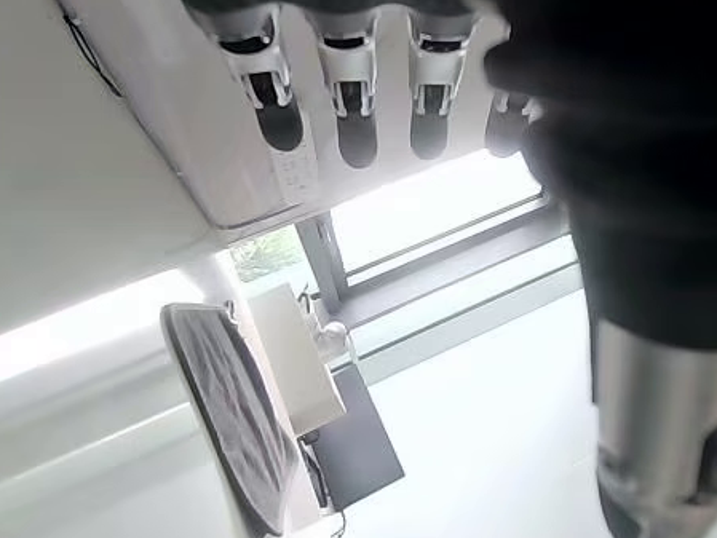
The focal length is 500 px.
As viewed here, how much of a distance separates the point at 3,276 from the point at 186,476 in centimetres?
16.3

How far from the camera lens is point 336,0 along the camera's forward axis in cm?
7.5

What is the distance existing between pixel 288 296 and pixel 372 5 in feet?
3.262

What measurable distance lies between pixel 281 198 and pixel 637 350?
34.07 inches

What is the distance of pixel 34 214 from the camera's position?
28.5 cm

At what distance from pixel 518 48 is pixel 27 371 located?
23.4cm

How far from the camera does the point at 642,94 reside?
0.045 m

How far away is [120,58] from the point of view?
59.4 centimetres

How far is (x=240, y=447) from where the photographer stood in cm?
45.1

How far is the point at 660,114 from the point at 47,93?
43.1cm

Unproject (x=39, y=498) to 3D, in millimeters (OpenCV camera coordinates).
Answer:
(-111, 81, 195)

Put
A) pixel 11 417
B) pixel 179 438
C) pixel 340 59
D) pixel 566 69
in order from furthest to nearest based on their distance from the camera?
pixel 179 438, pixel 11 417, pixel 340 59, pixel 566 69

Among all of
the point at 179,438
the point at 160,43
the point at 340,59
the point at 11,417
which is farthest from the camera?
the point at 160,43

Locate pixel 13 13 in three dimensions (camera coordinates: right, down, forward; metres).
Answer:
(-0.238, -0.179, 0.383)

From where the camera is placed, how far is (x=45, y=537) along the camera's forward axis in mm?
189

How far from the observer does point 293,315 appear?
3.396 feet

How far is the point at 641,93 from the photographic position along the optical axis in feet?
0.148

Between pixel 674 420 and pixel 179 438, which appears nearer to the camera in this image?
pixel 674 420

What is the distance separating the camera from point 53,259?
0.931ft

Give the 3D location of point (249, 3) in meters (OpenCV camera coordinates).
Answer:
(-0.017, -0.043, 0.083)

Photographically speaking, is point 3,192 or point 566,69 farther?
point 3,192

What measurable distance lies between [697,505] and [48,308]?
0.893 feet

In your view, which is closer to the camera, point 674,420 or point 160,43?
point 674,420
